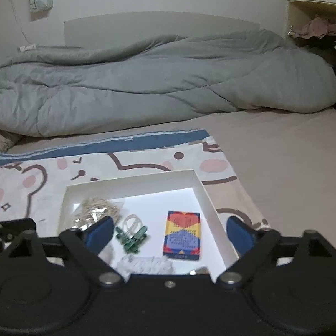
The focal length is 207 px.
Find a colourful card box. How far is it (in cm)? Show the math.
Location: (183, 235)
Edge pixels: (164, 234), (201, 237)
Size in the image = √((201 - 164)² + (237 - 234)²) = 37 px
True size ≈ 6.2 cm
Distance from the camera = focal length · true size / size in the image = 207 · 6.2 / 37 = 34.7 cm
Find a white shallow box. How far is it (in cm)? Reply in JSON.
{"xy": [139, 178], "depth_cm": 41.8}
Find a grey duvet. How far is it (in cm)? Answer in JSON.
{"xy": [139, 86], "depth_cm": 67.0}
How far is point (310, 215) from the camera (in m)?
0.387
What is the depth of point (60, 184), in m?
0.441
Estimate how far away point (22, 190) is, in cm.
41.9
